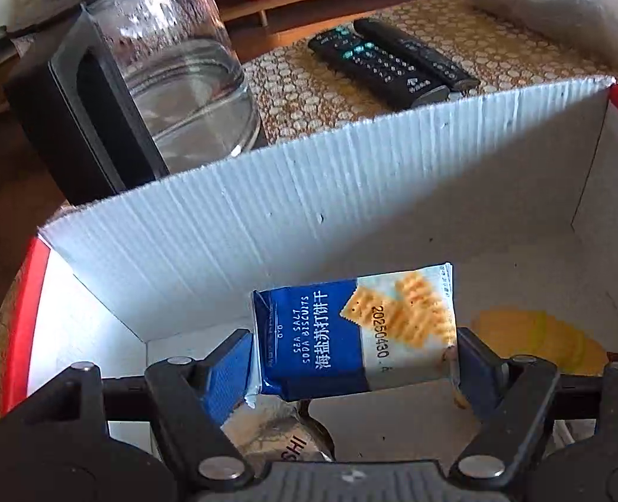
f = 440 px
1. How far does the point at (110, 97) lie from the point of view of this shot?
8.0 in
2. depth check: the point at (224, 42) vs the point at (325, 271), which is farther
The point at (224, 42)
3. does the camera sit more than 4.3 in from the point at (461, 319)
Yes
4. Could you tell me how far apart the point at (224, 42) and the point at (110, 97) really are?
4.0 in
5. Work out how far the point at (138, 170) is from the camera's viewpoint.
9.4 in
